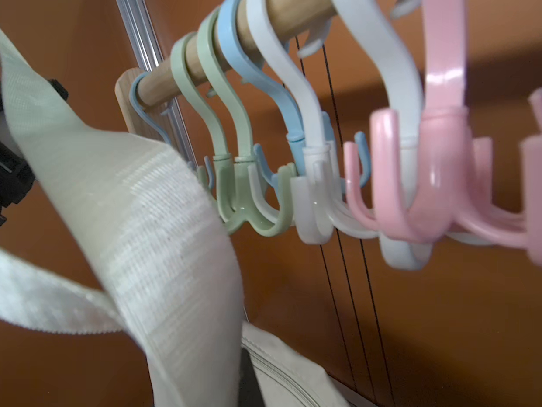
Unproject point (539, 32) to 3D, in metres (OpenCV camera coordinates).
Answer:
(0.196, -0.119, 0.247)

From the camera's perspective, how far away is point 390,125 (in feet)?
0.30

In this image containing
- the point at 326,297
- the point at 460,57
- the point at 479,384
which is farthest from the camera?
the point at 326,297

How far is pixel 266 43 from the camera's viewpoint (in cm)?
13.5

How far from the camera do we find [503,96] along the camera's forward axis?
0.28 metres

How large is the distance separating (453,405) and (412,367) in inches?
2.30

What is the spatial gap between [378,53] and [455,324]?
1.263 feet

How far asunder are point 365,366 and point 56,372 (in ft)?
1.91

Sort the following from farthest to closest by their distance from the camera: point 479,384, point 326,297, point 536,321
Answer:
1. point 326,297
2. point 479,384
3. point 536,321

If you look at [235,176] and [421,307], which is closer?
[235,176]

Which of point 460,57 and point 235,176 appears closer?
point 460,57

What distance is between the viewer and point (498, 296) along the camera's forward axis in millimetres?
346

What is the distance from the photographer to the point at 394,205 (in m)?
0.10

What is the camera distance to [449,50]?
9.2 cm

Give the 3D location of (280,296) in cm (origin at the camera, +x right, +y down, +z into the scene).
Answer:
(1.5, 18.4, 64.2)

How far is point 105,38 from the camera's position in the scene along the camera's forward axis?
55.2 cm

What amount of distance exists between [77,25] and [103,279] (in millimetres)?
665

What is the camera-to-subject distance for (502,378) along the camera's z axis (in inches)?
15.05

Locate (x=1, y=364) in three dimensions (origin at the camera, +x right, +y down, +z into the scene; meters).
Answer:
(-0.485, 0.271, 0.468)

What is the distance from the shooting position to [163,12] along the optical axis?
54.0 centimetres

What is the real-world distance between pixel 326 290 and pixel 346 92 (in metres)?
0.31

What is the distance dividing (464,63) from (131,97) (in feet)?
0.88

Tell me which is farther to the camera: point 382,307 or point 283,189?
point 382,307
